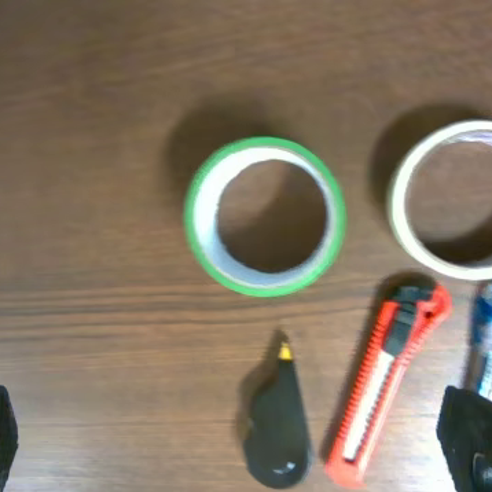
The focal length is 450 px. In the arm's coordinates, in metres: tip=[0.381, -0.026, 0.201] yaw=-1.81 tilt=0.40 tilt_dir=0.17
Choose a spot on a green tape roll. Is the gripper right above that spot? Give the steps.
Green tape roll: at (249, 151)
Going straight down, the gripper lands at: (279, 290)
Error right in the picture ≈ -0.018 m
Error up in the picture ≈ 0.079 m
Picture right, in the arm's axes = (cos(yaw), sin(yaw)) = (cos(-1.81), sin(-1.81)) = (-0.237, -0.972)
Picture up, in the arm's axes = (-sin(yaw), cos(yaw)) = (0.972, -0.237)
Move = error right × picture right + error up × picture up = -0.018 × (-0.237, -0.972) + 0.079 × (0.972, -0.237) = (0.081, -0.001) m
Goal = tip + move = (0.381, -0.026) + (0.081, -0.001) = (0.462, -0.027) m
Distance to move = √(0.081² + (-0.001)²) = 0.081 m
Lined up (within 0.02 m)? 0.081 ≥ 0.02, so no
